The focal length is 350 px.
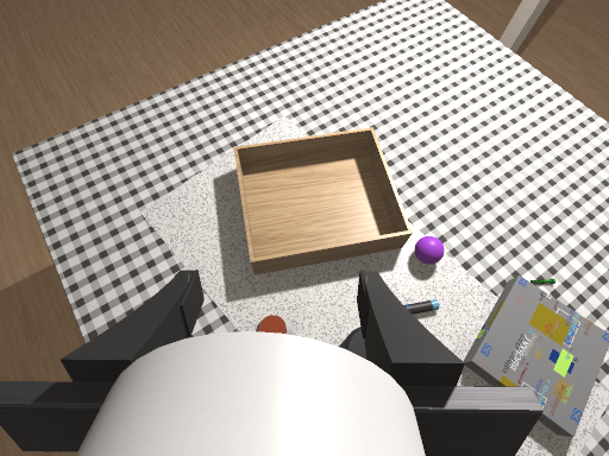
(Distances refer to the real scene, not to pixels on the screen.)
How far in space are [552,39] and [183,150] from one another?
2.34 metres

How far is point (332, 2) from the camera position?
209.3 centimetres

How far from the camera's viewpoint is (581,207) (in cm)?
59.4

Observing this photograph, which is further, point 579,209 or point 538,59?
point 538,59

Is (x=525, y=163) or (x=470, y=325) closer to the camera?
(x=470, y=325)

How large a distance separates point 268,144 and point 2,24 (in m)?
2.32

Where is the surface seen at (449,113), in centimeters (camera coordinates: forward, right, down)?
(68.0, 28.2, -22.4)

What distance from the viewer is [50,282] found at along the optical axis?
4.254 feet

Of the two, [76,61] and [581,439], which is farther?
[76,61]

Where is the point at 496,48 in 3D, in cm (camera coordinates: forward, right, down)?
(77.0, 42.4, -39.8)

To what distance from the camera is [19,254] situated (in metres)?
1.34

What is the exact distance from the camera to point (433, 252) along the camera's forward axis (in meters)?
0.51

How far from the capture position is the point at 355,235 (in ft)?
1.82

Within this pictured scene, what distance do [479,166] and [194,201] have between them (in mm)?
504

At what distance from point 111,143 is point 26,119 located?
1.43m

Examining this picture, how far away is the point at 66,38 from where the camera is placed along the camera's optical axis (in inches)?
74.26

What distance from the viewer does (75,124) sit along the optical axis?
5.344 ft
